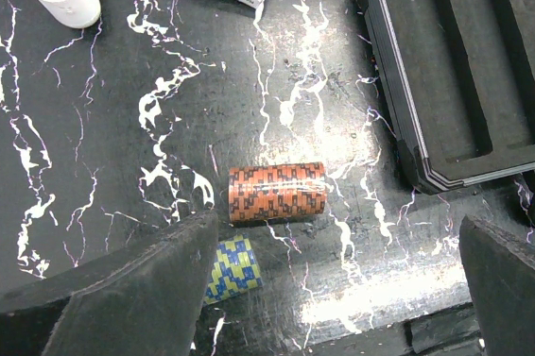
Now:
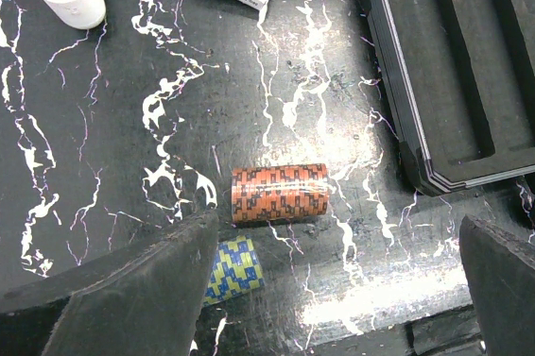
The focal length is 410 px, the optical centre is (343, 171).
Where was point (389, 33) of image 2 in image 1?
[387, 31]
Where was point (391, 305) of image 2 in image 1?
[390, 304]
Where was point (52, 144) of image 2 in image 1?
[48, 145]
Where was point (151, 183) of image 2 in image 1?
[148, 183]
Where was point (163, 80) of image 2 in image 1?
[159, 79]
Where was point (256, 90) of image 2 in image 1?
[253, 88]
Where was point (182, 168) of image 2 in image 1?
[179, 168]
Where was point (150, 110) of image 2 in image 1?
[146, 109]
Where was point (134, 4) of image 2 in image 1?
[130, 2]
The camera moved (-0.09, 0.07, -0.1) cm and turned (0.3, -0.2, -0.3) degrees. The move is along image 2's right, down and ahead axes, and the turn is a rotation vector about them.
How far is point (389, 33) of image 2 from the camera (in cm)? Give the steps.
Match in image 1: (387, 31)
Lens distortion: small
Without the rotation = (387, 31) rotated by (-0.3, 0.2, 0.3) degrees = (389, 34)
Shift in y = 34 - 33 = 1 px, too small to triangulate
Depth ≈ 30.8 cm
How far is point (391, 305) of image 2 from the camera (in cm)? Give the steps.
Match in image 1: (390, 304)
Lens distortion: small
Without the rotation = (390, 304) rotated by (-0.3, 0.2, 0.3) degrees = (391, 307)
Shift in y = 307 - 305 = 2 px, too small to triangulate
Depth ≈ 32.9 cm
